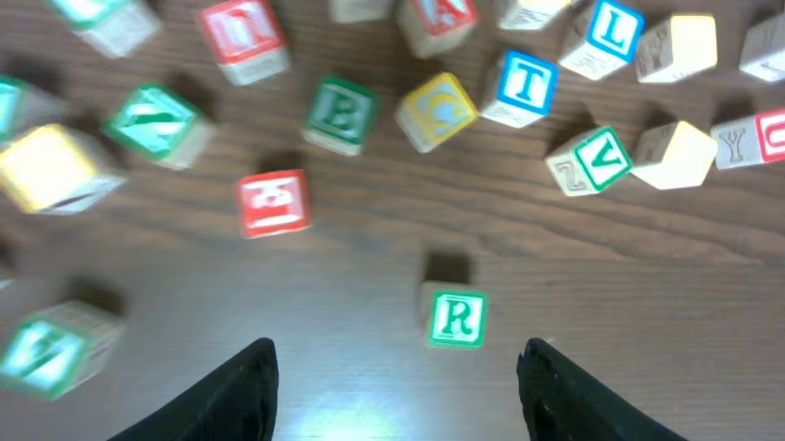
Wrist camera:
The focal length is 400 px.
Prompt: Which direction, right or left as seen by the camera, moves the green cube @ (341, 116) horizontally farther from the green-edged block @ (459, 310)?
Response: Left.

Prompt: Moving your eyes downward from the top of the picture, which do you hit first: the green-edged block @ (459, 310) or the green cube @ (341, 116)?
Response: The green cube.

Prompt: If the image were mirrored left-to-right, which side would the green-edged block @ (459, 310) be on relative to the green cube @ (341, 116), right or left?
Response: Left.

